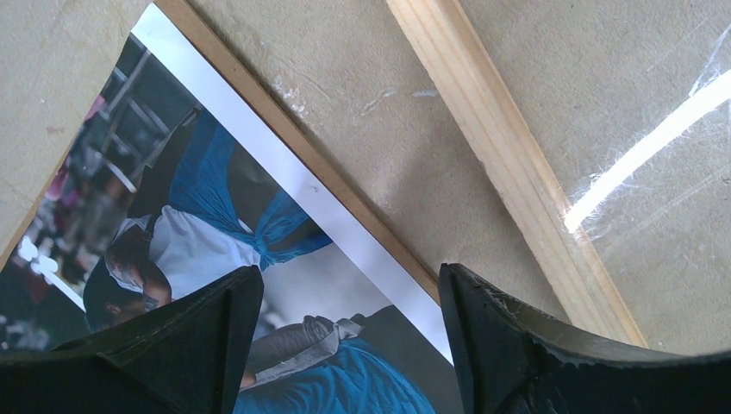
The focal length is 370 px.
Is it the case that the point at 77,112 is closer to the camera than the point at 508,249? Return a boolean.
false
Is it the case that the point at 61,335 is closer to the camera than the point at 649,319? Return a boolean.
false
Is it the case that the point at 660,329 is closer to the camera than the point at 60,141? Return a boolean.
true
